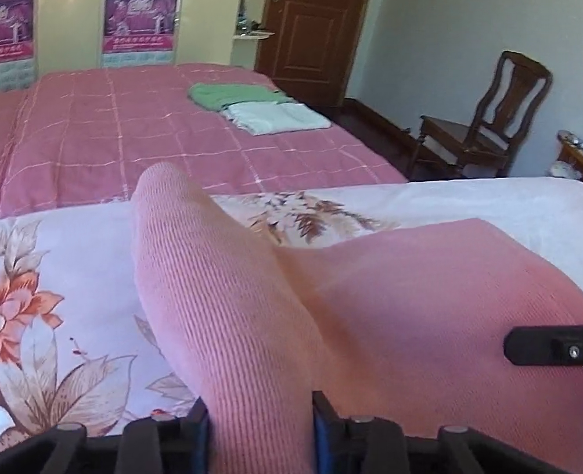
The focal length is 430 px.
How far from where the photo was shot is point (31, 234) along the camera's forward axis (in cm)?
28.2

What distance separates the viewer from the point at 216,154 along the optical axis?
996mm

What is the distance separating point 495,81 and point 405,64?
0.81m

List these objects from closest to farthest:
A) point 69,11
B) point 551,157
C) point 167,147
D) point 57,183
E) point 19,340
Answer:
point 19,340
point 57,183
point 167,147
point 69,11
point 551,157

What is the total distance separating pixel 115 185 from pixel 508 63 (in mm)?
2209

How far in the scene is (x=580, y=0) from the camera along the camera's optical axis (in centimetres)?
156.2

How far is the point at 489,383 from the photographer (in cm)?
20.1

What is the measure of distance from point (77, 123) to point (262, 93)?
60.3 cm

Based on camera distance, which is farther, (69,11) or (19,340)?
(69,11)

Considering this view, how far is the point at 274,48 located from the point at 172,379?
291.7 cm

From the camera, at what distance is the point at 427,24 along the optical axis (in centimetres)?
254.3

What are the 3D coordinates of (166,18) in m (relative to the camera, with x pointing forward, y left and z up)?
(1.980, 0.619, 1.152)

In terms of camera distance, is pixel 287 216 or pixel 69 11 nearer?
pixel 287 216

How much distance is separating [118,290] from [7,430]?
4.52 inches

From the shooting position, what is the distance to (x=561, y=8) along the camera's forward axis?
1.68 meters

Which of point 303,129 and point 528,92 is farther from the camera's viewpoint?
point 528,92

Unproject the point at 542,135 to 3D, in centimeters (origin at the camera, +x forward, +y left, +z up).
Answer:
(197.2, -132.1, 57.4)

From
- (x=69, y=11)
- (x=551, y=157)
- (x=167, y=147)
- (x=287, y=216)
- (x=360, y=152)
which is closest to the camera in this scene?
(x=287, y=216)

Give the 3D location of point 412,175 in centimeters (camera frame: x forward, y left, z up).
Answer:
(239.7, -68.8, 36.0)

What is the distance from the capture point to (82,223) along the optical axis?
30.2cm

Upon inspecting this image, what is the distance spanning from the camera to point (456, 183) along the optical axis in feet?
1.65

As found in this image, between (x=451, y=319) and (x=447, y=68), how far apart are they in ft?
8.84

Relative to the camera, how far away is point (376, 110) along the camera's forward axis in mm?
3172
